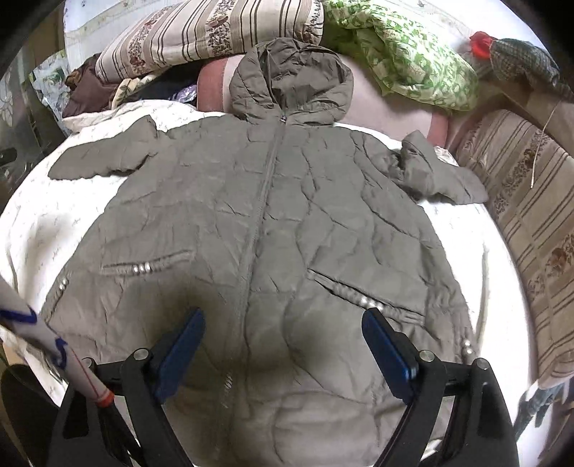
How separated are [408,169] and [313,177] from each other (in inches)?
6.74

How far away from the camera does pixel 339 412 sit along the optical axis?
14.1 cm

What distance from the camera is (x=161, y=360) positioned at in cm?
6.3

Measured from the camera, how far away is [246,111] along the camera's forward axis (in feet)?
1.37

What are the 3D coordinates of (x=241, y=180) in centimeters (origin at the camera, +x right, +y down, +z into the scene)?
(-6.0, -9.7, 30.4)

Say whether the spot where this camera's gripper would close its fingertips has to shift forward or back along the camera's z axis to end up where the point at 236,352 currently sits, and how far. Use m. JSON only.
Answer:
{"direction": "forward", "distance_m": 0.038}

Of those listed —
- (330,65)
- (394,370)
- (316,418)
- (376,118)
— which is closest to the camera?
(394,370)

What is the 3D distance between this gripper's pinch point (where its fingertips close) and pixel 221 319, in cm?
8.1

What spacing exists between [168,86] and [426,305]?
866 millimetres

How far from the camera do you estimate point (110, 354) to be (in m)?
0.14

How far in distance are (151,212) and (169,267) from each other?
10.3 cm

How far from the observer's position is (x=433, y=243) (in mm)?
249

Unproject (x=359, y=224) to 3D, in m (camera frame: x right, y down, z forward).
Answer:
(0.099, -0.030, 0.274)

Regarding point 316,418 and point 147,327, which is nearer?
point 316,418

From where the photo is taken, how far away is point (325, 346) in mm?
173

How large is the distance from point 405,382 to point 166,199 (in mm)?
309

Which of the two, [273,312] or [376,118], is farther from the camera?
[376,118]

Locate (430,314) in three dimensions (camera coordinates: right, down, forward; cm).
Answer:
(15.9, 7.2, 19.3)

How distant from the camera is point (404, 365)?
6.3 cm

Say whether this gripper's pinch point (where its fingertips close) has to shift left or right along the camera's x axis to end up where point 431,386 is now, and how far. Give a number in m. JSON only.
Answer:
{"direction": "right", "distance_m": 0.047}

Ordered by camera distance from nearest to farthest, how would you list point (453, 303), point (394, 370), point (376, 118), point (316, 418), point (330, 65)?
point (394, 370) → point (316, 418) → point (453, 303) → point (330, 65) → point (376, 118)

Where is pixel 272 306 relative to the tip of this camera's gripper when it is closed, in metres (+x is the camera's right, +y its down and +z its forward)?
(-0.012, 0.017, 0.066)

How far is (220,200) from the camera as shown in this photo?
272 mm

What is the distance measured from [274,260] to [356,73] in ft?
1.93

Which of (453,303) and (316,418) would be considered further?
(453,303)

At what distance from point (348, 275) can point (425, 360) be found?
150 millimetres

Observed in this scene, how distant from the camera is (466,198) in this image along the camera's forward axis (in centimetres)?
38.7
